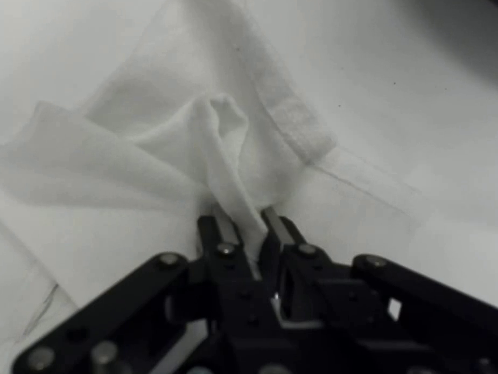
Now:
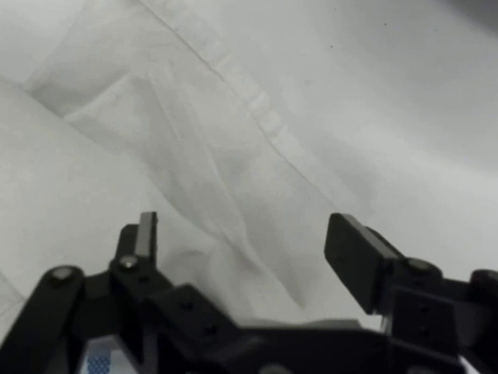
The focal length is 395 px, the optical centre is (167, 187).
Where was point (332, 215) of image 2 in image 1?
moved
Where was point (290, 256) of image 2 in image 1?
hidden
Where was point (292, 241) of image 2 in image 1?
hidden
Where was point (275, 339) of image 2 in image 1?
on the gripper
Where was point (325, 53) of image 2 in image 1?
[332, 110]
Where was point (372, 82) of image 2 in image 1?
[380, 139]
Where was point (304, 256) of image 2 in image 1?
hidden
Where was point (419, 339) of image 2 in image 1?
on the gripper
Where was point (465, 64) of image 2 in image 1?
[475, 122]
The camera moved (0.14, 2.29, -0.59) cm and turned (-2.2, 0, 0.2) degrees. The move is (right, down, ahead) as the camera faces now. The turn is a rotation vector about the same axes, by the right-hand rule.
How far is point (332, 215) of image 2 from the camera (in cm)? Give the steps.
In image 1: it moved, so can't triangulate
Depth by eye ~ 16.5 cm
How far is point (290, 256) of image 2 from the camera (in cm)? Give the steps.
In image 1: hidden, so can't triangulate
Depth by eye ~ 21.6 cm
